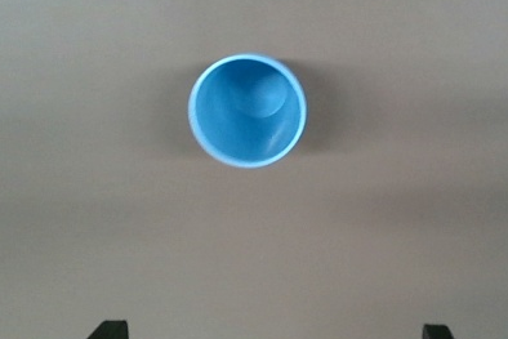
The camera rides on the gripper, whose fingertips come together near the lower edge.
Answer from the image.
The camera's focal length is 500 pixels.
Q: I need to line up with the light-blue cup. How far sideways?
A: Left by 4.4 cm
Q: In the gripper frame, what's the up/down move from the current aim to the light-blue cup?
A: Up by 7.1 cm
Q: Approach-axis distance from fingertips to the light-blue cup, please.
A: About 28.9 cm
